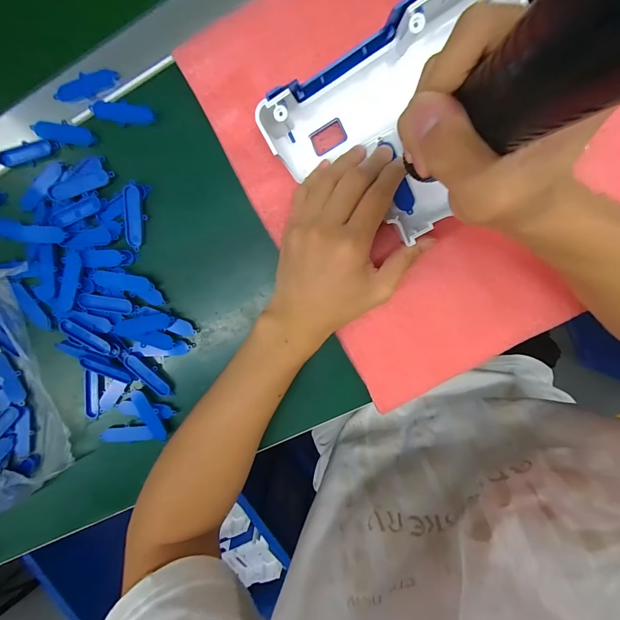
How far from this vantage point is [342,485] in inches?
12.28

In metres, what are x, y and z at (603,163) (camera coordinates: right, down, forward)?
(0.226, -0.112, 0.246)

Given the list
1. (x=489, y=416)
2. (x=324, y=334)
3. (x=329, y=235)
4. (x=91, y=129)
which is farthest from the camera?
(x=489, y=416)

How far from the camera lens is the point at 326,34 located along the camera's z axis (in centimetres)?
24.0

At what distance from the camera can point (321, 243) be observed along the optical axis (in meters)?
0.21

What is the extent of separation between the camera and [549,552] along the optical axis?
17.2 centimetres

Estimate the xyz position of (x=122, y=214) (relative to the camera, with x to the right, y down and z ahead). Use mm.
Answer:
(-167, -85, 284)

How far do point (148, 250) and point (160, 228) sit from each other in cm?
2.3

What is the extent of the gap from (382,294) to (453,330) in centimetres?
7.9

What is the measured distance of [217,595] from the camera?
0.22m

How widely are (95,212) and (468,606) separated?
37.6 centimetres

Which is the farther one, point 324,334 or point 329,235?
point 324,334

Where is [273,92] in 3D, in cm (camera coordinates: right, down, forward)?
(-2.4, -14.0, 20.6)

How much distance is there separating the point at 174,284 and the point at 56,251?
0.10 meters

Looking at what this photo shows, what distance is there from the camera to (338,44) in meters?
0.24

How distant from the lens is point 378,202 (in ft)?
0.69

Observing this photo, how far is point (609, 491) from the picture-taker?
0.651ft

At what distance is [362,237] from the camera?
8.11 inches

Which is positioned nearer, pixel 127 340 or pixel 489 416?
pixel 127 340

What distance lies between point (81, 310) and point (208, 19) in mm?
689

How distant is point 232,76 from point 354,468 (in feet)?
1.23

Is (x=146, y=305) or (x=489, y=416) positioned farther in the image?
(x=489, y=416)

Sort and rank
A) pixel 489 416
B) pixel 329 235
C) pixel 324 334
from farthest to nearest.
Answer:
1. pixel 489 416
2. pixel 324 334
3. pixel 329 235
